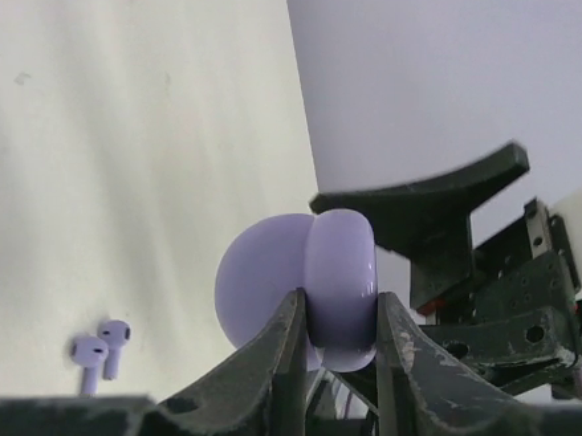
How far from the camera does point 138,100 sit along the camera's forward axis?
1.152 feet

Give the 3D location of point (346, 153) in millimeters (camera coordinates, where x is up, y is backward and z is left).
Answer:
(100, -799, -87)

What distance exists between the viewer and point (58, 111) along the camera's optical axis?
0.282 metres

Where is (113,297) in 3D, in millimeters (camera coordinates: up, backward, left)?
(-45, -303, 99)

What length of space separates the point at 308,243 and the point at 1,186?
16.6 cm

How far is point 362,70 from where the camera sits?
2.505 feet

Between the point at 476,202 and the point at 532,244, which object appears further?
the point at 476,202

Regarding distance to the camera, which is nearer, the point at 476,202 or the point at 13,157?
the point at 13,157

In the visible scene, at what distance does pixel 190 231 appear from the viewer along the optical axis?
0.394 metres

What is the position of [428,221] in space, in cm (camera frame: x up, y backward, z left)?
(-0.2, -29.9, -8.2)

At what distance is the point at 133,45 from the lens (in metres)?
0.352

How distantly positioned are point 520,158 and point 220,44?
31.4 cm

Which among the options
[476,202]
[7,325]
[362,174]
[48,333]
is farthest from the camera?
[362,174]

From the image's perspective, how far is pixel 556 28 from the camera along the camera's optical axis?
0.670m

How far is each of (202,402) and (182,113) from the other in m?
0.352

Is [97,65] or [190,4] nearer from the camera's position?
[97,65]

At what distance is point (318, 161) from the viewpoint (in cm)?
81.5

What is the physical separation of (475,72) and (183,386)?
58.5 cm

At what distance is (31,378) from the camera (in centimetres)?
24.4

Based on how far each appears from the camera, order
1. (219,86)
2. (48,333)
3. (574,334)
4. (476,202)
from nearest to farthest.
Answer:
(574,334)
(48,333)
(476,202)
(219,86)

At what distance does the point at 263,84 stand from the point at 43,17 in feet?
1.056

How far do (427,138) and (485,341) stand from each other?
591mm

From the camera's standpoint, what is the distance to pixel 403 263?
2.690ft
